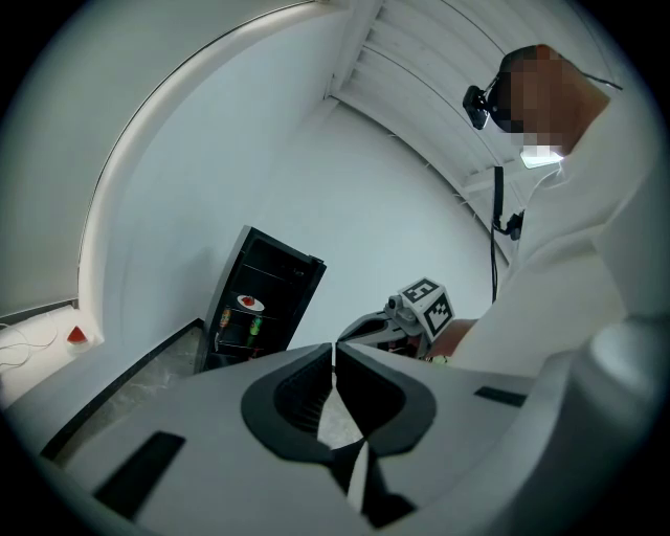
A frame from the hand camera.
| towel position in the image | not in this picture |
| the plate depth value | 0.76 m |
